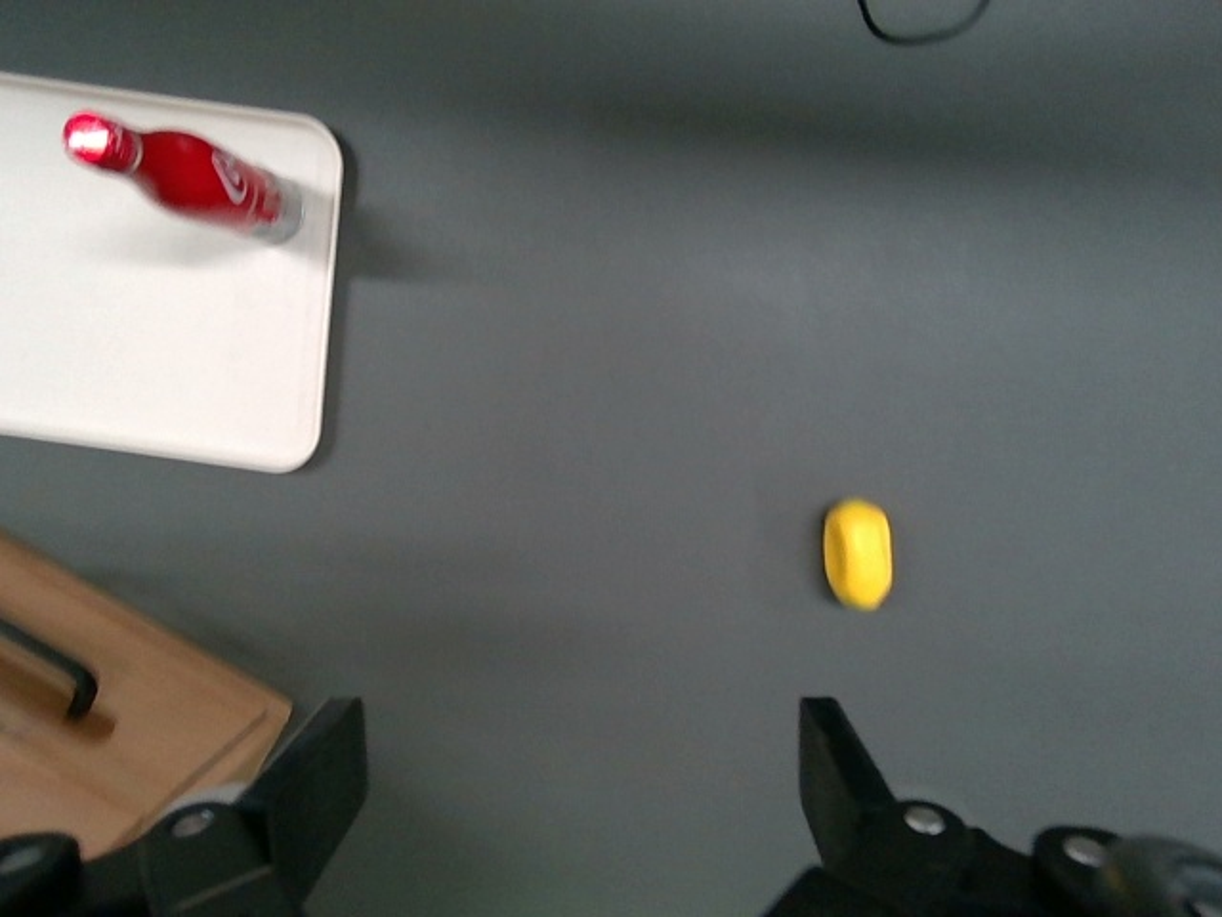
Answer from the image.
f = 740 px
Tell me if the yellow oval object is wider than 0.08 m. no
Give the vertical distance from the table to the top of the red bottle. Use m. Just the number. 0.179
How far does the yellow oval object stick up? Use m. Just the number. 0.043
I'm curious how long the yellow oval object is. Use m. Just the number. 0.084
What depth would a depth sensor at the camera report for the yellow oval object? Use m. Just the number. 0.543
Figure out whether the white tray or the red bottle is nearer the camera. red bottle
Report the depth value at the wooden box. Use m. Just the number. 0.493
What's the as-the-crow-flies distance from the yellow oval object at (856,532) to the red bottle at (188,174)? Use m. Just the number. 0.492
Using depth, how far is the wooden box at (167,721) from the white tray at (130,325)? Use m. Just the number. 0.300
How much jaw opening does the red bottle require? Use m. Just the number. 0.046
